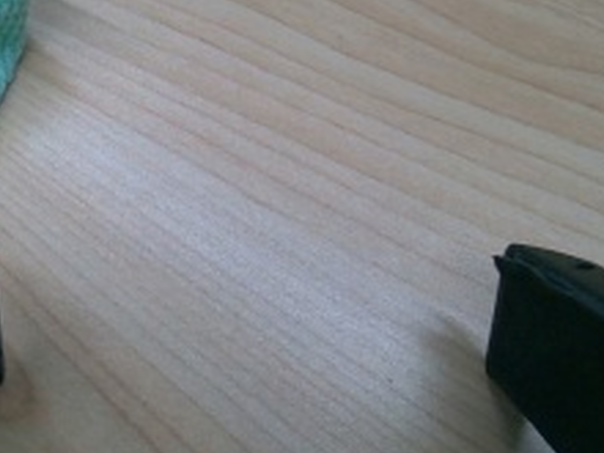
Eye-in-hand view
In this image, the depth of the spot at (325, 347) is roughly 4 in.
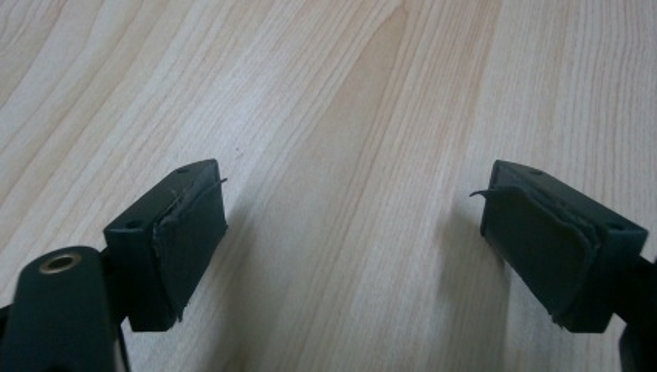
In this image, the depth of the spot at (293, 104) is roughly 5 in.
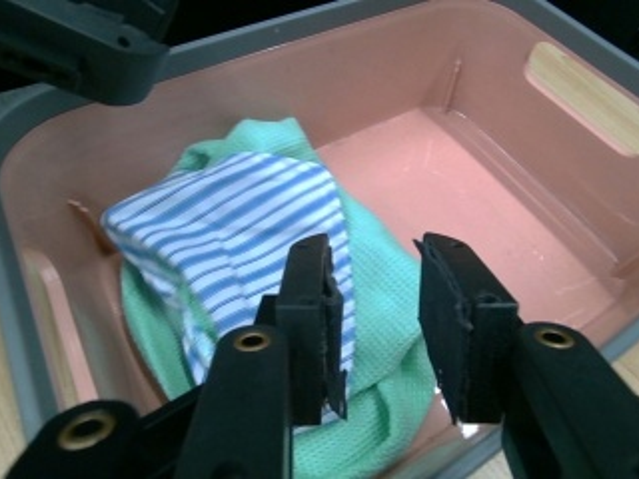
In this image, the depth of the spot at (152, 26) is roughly 5 in.
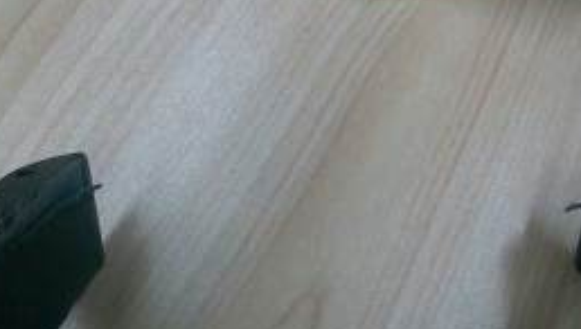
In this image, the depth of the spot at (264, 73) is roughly 4 in.
